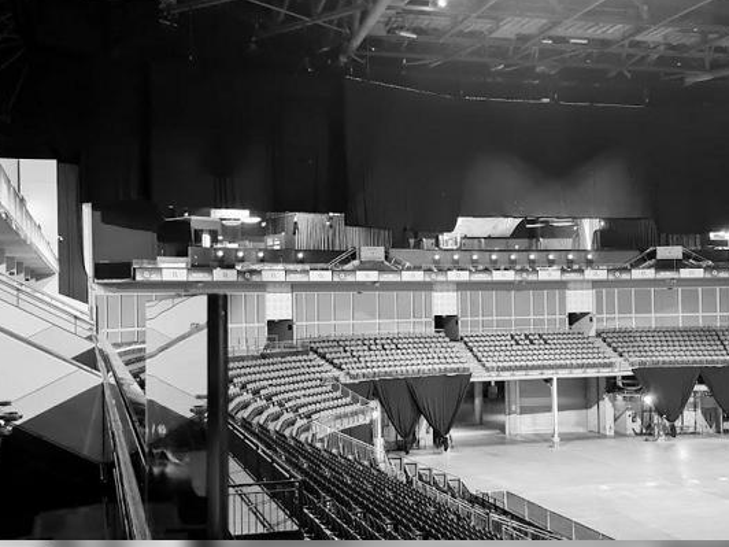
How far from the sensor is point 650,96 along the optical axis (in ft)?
69.7

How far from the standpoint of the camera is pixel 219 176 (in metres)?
14.8

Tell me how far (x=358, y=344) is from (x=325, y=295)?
2073 millimetres

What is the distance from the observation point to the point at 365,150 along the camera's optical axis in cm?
1679

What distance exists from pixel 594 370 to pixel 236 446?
1889cm

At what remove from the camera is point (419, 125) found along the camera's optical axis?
17737 mm

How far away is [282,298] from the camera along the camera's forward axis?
21.3 metres

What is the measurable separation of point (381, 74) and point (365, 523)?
14977 millimetres

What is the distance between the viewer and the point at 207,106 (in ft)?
48.4

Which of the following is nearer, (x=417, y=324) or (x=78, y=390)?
(x=78, y=390)

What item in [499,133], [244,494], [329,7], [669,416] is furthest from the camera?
[669,416]

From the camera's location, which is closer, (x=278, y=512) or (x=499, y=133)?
(x=278, y=512)

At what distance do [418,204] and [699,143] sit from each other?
7839mm

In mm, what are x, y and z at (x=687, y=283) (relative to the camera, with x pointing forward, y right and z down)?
(24988, 10463, 318)

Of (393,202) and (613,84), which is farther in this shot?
(613,84)

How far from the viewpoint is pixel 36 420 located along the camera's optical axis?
12.8 ft

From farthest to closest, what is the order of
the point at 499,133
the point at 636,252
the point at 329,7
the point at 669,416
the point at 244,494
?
the point at 636,252
the point at 669,416
the point at 499,133
the point at 329,7
the point at 244,494

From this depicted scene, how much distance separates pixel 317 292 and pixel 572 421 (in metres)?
9.10

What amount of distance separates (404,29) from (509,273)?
8.59 metres

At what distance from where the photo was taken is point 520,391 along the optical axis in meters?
23.3

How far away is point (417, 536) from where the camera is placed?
612cm

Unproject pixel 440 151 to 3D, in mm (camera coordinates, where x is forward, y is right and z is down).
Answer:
(18084, 1777, -2845)

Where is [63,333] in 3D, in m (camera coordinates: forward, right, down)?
(6.70, -2.62, 0.53)
